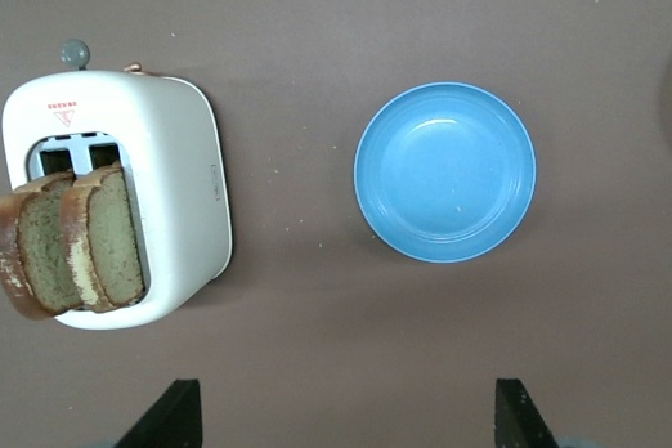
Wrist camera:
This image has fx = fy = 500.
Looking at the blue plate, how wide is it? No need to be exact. 198 mm
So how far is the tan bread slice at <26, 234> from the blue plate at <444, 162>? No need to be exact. 391 mm
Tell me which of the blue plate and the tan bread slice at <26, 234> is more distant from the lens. The blue plate
